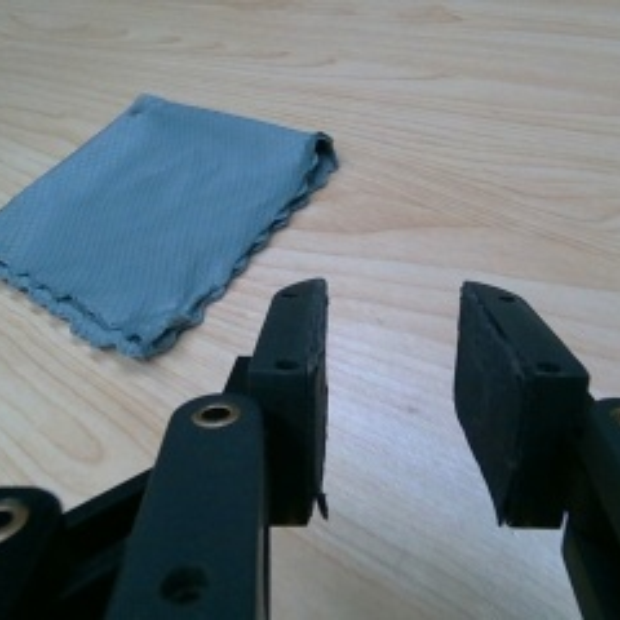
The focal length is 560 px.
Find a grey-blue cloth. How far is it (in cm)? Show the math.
Position in the image: (130, 233)
Endpoints: (46, 306), (273, 127)
Span in pixels = sqrt((273 - 46)^2 + (306 - 127)^2) = 289 px
True span ≈ 12.4 cm
Depth = focal length * true span / span in pixels = 560 * 12.4 / 289 = 24.0 cm
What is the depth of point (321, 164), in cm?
23.9
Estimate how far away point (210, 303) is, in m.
0.20
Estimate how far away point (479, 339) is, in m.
0.08
